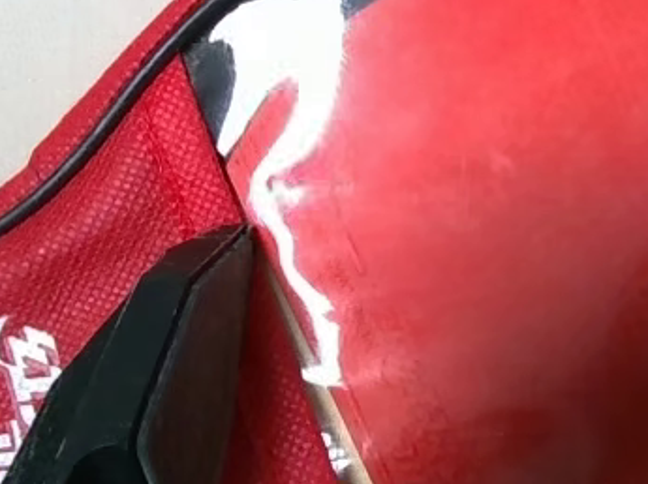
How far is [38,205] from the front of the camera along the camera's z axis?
0.13 metres

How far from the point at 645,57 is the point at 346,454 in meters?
0.09

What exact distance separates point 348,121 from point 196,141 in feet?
0.08

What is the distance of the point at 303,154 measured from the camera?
0.416 ft

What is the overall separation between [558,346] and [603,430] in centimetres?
1.5

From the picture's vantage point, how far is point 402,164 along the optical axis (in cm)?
12.5

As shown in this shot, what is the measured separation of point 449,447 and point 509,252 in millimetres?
33

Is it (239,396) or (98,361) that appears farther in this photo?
(239,396)

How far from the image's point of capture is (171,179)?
4.97 inches

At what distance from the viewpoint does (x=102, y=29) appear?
13.5 cm

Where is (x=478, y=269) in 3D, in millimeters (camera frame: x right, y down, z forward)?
(26, 5, 122)

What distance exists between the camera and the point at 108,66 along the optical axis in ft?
0.44

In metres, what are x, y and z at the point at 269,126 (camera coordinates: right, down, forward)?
(-0.009, -0.020, 0.128)

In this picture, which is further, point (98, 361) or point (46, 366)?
point (46, 366)

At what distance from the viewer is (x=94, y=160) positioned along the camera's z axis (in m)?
0.13

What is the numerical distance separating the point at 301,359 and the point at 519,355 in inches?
1.41

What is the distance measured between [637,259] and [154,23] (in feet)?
0.30

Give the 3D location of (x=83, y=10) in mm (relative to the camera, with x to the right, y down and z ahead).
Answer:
(-43, -42, 135)

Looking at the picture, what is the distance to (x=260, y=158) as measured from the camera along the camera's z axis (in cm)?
12.8

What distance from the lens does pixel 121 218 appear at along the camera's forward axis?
12.6 centimetres
